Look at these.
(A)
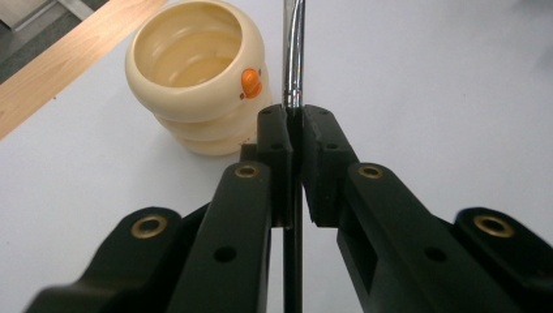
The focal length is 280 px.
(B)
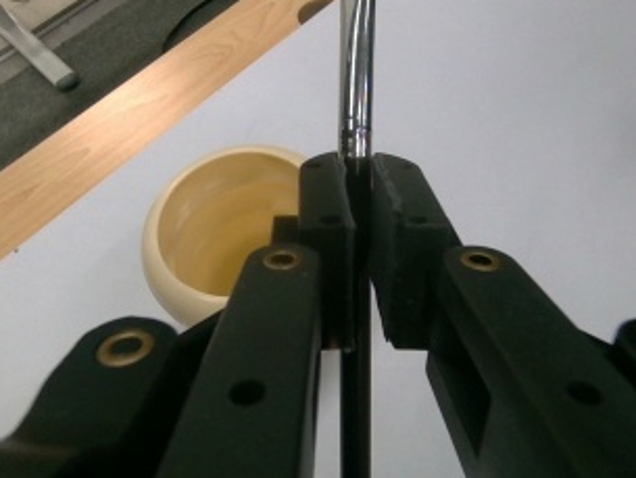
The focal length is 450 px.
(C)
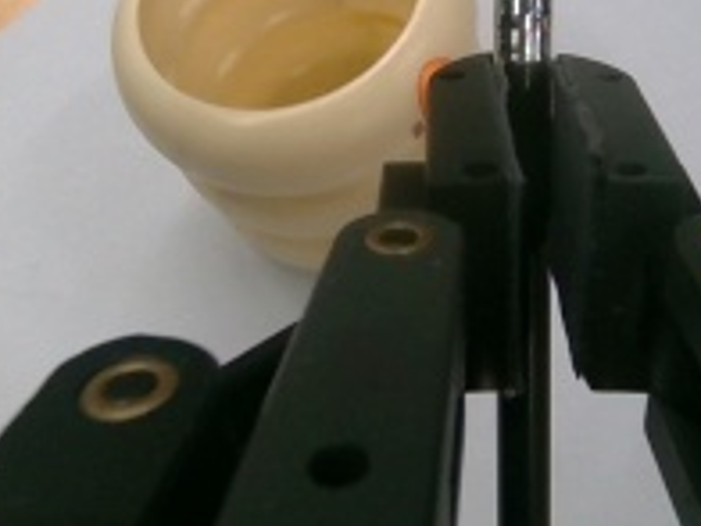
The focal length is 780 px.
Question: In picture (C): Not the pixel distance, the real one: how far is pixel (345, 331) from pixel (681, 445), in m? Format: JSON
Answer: {"answer_m": 0.038}

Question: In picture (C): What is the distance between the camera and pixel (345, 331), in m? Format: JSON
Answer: {"answer_m": 0.070}

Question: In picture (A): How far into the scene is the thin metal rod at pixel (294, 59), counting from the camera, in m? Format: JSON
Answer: {"answer_m": 0.116}

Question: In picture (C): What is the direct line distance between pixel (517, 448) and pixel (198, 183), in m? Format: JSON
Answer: {"answer_m": 0.151}

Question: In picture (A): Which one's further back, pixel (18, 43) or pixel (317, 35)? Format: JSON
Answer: {"answer": "pixel (18, 43)"}

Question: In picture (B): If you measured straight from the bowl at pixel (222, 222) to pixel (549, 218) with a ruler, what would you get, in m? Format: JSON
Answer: {"answer_m": 0.219}

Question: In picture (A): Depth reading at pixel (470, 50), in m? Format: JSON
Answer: {"answer_m": 0.291}

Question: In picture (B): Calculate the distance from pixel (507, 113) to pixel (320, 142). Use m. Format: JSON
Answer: {"answer_m": 0.149}

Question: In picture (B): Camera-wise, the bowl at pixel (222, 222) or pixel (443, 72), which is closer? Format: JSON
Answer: {"answer": "bowl at pixel (222, 222)"}

